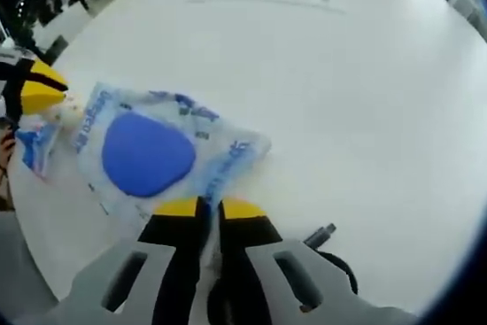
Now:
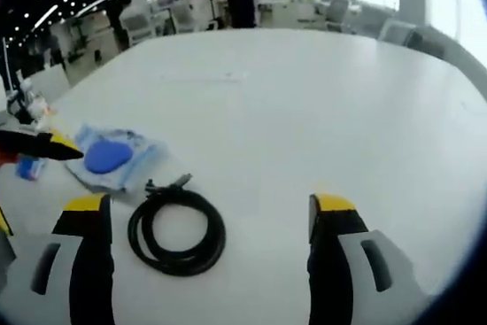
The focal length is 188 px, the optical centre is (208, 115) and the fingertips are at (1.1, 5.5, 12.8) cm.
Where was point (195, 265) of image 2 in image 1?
out of view
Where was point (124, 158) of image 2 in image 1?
[182, 168]
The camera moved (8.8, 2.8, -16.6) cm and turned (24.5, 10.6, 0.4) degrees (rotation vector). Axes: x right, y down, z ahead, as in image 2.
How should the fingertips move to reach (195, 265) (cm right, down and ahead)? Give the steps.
Match in image 1: out of view, so can't triangulate
Estimated depth ≈ 13.9 cm
Right of the camera ≈ -1.2 cm
Down from the camera ≈ 14.5 cm
Offset = (right, down, depth) − fingertips = (-1.2, 14.5, 13.9) − (1.1, 5.5, 12.8) = (-2.3, 9.0, 1.1) cm
Would closing now pinch that exact spot? no
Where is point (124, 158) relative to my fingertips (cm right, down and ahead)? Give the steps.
Match in image 1: (182, 168)
Lens distortion: small
Without the rotation = (182, 168) rotated by (-24.5, -10.6, -0.4) degrees = (133, 281)
Disparity in y = 281 − 158 = 123 px
Pixels from centre = 281 − 115 = 166 px
Depth = (focal length × move down − pixels from centre × move ahead) / disparity = (188 × 2.8 − 166 × (-16.6)) / 123 = (526.4 − (-2755.6)) / 123 = 3282 / 123 = 26.7 cm
Right of the camera ≈ -13.0 cm
Down from the camera ≈ 6.8 cm
Offset = (right, down, depth) − fingertips = (-13.0, 6.8, 26.7) − (1.1, 5.5, 12.8) = (-14.1, 1.3, 13.9) cm
Would closing now pinch that exact spot? no
